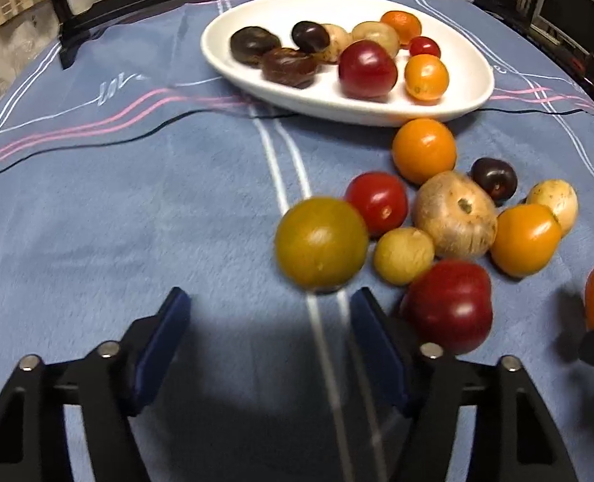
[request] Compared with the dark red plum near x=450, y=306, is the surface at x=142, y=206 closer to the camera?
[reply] No.
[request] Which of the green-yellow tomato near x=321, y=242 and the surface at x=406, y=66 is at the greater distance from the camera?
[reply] The surface at x=406, y=66.
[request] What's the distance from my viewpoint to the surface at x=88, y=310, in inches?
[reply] 4.7 in.
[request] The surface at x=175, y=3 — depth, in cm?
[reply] 33.5 cm.
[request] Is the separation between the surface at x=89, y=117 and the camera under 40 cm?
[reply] Yes.
